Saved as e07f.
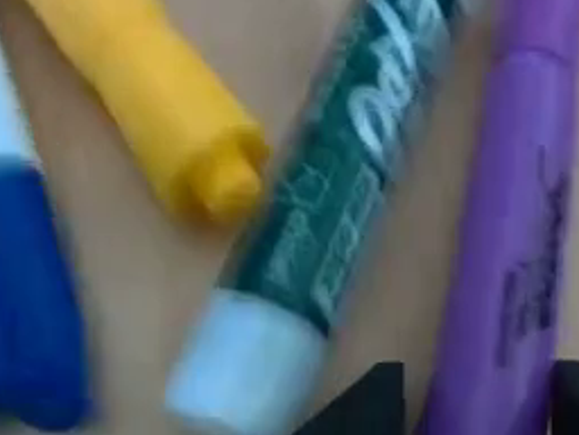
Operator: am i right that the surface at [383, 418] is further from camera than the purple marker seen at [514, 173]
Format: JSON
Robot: {"value": false}
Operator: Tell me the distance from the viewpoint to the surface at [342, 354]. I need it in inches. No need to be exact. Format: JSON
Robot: {"value_in": 4}
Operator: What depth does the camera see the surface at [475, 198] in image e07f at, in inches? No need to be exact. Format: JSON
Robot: {"value_in": 4}
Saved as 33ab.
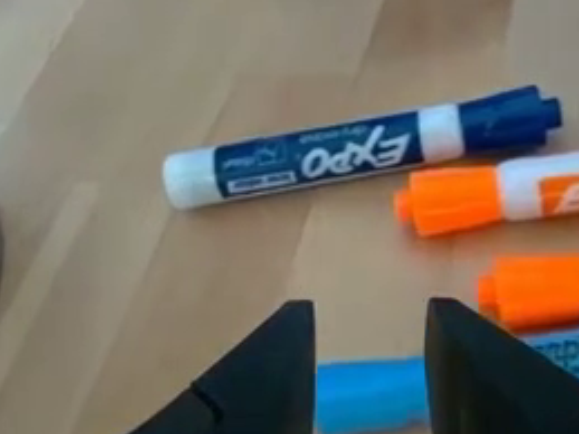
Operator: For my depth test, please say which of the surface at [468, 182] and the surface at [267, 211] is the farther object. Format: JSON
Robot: {"value": "surface at [267, 211]"}
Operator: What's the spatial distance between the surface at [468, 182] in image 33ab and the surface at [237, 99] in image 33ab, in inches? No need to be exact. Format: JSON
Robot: {"value_in": 4}
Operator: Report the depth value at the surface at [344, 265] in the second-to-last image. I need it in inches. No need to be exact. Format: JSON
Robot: {"value_in": 4}
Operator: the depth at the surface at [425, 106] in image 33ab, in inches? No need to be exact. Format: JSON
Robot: {"value_in": 9}
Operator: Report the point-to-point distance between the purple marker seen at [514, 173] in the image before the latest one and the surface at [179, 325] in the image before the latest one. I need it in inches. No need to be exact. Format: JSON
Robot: {"value_in": 2}
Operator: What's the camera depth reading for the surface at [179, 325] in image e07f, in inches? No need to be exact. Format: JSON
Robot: {"value_in": 4}
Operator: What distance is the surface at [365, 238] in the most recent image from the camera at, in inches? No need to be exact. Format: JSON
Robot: {"value_in": 8}
